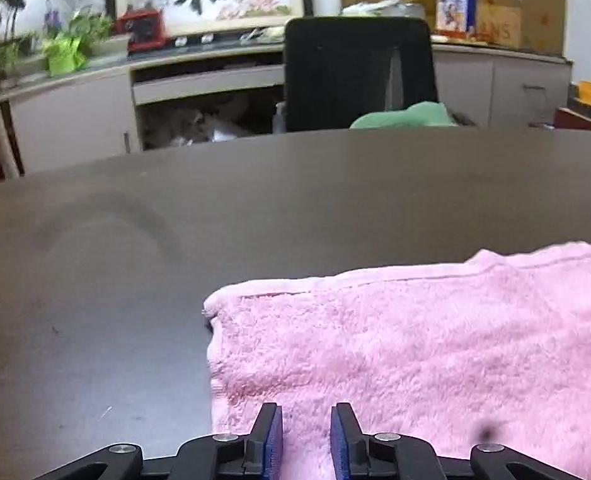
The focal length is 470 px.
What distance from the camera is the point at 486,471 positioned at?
0.265 feet

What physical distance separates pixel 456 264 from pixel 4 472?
0.26 meters

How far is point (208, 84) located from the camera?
4.814 feet

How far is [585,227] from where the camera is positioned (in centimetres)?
32.8

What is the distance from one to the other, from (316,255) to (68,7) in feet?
6.26

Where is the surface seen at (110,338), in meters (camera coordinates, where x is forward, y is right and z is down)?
(0.230, -0.098, 0.050)

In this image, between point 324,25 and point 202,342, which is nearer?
point 202,342

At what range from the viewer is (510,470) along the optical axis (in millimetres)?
83

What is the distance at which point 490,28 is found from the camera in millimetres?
1744

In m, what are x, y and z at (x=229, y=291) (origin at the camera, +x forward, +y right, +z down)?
(0.250, -0.036, 0.027)

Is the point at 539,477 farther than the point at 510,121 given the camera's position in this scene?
No

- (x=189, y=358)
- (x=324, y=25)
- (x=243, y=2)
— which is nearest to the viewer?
(x=189, y=358)

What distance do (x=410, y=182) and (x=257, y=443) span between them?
1.110ft

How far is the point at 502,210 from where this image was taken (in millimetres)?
357

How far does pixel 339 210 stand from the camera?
0.36 m

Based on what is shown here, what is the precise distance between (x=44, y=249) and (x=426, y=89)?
124.2 cm

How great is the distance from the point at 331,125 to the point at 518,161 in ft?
2.99

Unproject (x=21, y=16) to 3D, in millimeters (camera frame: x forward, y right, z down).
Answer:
(1525, -1104, -952)

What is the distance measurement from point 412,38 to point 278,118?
502 mm

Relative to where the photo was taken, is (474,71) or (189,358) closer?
(189,358)

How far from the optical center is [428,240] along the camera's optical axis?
0.31m

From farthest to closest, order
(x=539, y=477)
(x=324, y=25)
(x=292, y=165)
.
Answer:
(x=324, y=25) → (x=292, y=165) → (x=539, y=477)

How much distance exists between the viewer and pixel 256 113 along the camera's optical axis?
69.13 inches
